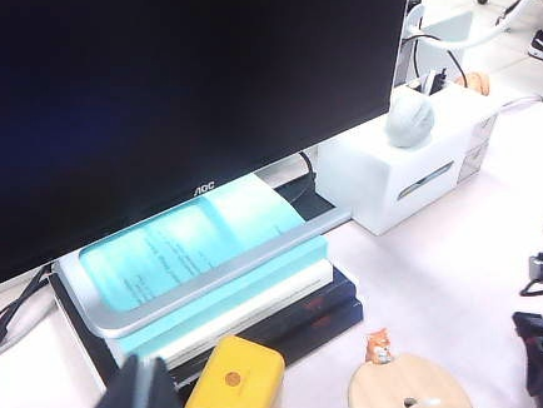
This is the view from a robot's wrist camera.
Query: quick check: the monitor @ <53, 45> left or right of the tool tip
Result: left
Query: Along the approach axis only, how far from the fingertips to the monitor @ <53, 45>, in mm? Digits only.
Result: 325
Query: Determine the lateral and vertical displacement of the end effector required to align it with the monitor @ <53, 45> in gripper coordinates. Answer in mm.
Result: left: 100, down: 61
